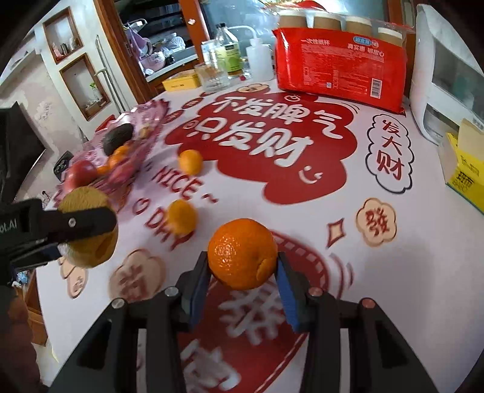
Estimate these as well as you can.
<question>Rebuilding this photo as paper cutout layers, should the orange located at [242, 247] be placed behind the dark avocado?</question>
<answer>No</answer>
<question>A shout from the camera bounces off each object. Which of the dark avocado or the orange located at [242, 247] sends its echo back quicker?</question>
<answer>The orange</answer>
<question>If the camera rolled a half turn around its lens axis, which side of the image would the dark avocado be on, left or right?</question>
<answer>Right</answer>
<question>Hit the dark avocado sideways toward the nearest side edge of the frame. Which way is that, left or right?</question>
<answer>Left</answer>
